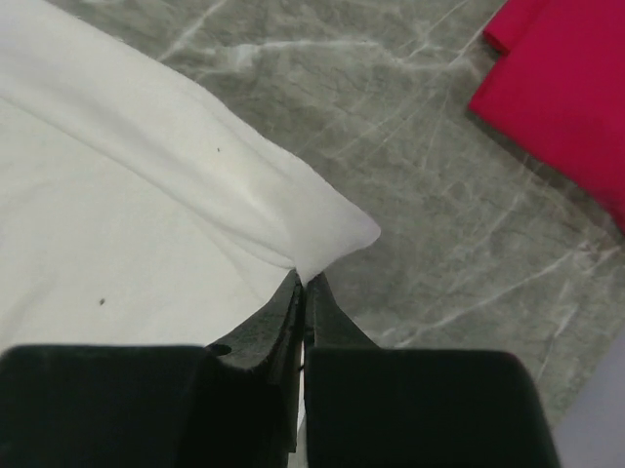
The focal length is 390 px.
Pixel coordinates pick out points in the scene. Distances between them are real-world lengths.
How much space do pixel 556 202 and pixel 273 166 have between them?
220mm

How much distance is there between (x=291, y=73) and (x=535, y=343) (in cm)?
27.5

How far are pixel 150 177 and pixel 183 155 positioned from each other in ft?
0.093

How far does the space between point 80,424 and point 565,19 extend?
0.943ft

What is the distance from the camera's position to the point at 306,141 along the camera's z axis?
23.1 cm

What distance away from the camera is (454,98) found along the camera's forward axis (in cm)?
24.7

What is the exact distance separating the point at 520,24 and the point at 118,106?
22.9cm

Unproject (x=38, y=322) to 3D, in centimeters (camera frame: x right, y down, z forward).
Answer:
(-16.0, 5.1, 21.6)

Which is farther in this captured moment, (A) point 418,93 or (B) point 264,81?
(A) point 418,93

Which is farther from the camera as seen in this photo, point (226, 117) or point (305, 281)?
point (226, 117)

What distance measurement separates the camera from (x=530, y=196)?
27.5 cm

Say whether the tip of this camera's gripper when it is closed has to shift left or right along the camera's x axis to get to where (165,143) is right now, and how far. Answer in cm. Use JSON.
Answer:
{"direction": "left", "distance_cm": 7.1}

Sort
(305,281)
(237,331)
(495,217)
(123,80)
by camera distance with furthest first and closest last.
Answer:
(495,217) > (123,80) > (305,281) > (237,331)

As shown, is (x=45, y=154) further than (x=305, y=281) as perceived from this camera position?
Yes

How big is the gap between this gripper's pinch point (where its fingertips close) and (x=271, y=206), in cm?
4.9

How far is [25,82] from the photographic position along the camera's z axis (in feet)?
0.602

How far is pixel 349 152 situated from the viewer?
0.781 ft

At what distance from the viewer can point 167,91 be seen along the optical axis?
182 mm

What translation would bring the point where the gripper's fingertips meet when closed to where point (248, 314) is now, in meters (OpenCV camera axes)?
(-0.039, 0.032, 0.087)

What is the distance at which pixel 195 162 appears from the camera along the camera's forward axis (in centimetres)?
18.8

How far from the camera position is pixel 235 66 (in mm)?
213

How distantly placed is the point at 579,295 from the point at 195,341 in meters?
0.294

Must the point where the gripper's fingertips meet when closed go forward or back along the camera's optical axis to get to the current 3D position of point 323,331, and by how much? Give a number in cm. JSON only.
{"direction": "back", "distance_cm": 6.1}

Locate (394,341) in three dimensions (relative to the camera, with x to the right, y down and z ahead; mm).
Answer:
(53, 78, 273)

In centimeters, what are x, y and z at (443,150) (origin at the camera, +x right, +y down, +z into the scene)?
(8.2, -5.4, 25.3)

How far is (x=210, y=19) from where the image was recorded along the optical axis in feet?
0.675

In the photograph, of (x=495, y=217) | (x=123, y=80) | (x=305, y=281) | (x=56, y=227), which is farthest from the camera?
(x=495, y=217)
